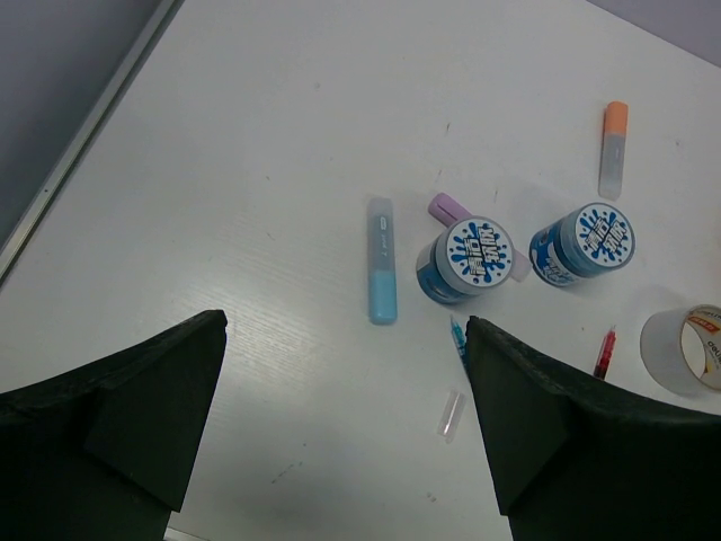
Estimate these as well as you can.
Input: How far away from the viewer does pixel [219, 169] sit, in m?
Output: The camera is separated from pixel [219, 169] by 0.41 m.
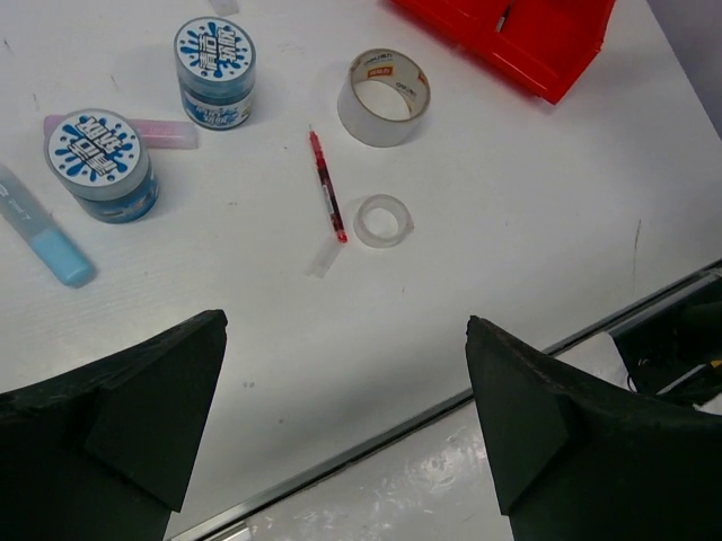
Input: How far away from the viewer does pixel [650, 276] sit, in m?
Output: The camera is separated from pixel [650, 276] by 0.52 m.
